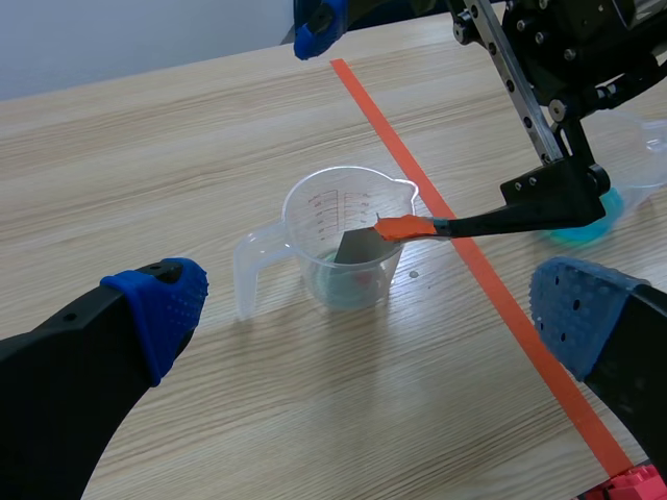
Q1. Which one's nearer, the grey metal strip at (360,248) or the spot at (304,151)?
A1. The grey metal strip at (360,248)

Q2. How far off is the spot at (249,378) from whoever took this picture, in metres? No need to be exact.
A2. ~0.32 metres

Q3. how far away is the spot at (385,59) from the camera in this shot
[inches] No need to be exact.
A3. ~22 inches

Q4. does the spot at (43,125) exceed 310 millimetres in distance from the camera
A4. Yes

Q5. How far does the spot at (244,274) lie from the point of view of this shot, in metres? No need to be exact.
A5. ~0.31 metres

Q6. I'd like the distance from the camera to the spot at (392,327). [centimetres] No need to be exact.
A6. ~34 centimetres

